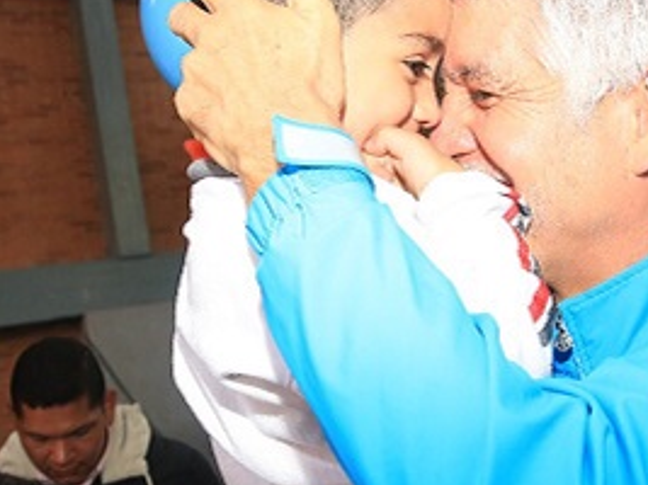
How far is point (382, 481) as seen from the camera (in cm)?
80

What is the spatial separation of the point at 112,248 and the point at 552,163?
27.3 ft

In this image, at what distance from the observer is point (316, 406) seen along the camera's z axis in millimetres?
831

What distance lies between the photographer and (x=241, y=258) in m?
0.99

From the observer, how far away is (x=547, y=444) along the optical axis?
2.64ft

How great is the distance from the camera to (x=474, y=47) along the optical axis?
1198 millimetres

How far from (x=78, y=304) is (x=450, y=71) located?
7926 mm

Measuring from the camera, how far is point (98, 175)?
9.41 meters

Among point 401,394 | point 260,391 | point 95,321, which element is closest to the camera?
point 401,394

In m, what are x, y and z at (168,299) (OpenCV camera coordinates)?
(-1.25, 0.46, 9.17)

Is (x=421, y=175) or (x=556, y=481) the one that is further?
(x=421, y=175)

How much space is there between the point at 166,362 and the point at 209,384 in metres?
8.01

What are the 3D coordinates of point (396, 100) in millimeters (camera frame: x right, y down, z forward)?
(77, -149, 1185)

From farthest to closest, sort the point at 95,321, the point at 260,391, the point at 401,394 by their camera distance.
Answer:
the point at 95,321
the point at 260,391
the point at 401,394

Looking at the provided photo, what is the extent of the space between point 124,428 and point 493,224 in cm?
362

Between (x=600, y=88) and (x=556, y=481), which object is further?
(x=600, y=88)

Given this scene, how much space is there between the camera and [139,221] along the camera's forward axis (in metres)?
9.23

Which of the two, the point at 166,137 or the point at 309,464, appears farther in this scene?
the point at 166,137

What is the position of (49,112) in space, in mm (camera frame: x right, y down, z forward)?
(-2225, -1054, 9304)

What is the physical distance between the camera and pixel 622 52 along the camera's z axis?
111cm

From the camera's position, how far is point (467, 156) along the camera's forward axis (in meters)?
1.25

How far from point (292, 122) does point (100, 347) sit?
8.09 m

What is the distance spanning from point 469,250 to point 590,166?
10.6 inches
